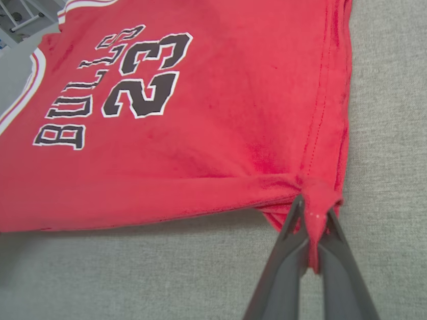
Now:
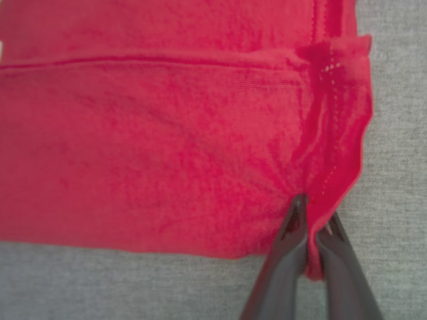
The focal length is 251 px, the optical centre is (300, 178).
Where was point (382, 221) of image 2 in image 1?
[384, 163]
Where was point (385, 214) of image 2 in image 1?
[386, 158]
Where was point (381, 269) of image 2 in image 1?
[386, 195]
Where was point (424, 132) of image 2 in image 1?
[408, 106]
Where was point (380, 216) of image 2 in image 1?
[382, 160]
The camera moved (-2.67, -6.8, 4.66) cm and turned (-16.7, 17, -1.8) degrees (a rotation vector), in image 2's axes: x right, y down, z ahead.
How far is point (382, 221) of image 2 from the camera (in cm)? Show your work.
Match in image 1: (384, 163)
Lens distortion: small
With the camera's turn undone = (384, 163) rotated by (16.7, -17, 1.8) degrees = (310, 90)
Shift in y = 90 - 221 = -131 px
Pixels from centre = 90 - 178 = -88 px
Depth = (focal length × move down - pixels from centre × move ahead) / shift = (251 × (-6.8) - (-88) × 4.66) / (-131) = (-1706.8 - (-410.08)) / (-131) = -1296.72 / (-131) = 9.9 cm
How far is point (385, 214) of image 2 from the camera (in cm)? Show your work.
Match in image 1: (386, 158)
Lens distortion: small
With the camera's turn undone = (386, 158) rotated by (16.7, -17, 1.8) degrees = (313, 85)
Shift in y = 85 - 214 = -129 px
Pixels from centre = 85 - 178 = -93 px
Depth = (focal length × move down - pixels from centre × move ahead) / shift = (251 × (-6.8) - (-93) × 4.66) / (-129) = (-1706.8 - (-433.38)) / (-129) = -1273.42 / (-129) = 9.9 cm
